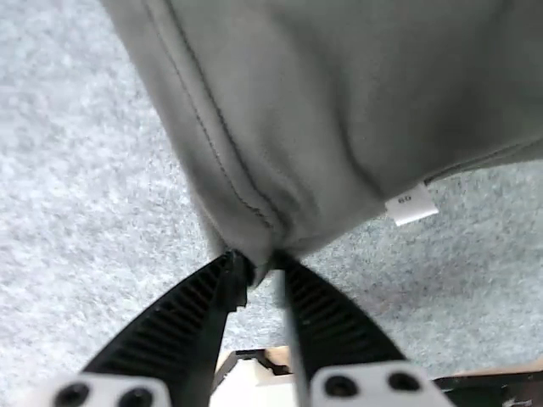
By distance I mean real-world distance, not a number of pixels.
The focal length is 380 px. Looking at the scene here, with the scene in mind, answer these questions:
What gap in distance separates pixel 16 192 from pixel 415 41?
0.161m

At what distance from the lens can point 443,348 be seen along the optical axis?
230 millimetres

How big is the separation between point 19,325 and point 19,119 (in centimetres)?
12.6

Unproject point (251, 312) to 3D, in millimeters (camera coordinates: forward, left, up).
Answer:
(203, 5, -60)

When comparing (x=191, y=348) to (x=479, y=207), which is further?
(x=479, y=207)

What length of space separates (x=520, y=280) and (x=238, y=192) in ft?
0.521

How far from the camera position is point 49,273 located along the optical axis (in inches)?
7.37

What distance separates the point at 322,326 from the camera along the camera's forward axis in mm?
93

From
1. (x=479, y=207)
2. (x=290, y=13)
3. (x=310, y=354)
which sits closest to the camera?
(x=310, y=354)

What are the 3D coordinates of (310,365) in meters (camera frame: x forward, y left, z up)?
(0.081, -0.010, -0.035)

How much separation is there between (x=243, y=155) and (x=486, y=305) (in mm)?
164

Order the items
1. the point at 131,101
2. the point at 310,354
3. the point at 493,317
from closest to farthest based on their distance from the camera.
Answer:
1. the point at 310,354
2. the point at 131,101
3. the point at 493,317

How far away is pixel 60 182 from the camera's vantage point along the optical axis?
0.518ft

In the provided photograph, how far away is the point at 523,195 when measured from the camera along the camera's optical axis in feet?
0.556

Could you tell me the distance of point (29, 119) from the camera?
142mm

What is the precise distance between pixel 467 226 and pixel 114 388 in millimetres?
163

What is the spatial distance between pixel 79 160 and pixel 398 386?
135 mm

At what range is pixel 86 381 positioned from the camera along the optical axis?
73mm

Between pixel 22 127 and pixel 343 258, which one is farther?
pixel 343 258

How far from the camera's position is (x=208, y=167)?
141mm

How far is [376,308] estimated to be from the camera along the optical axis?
0.207 metres

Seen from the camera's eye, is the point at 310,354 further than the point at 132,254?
No

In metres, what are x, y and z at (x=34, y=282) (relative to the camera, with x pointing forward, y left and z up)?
(0.191, 0.111, -0.041)
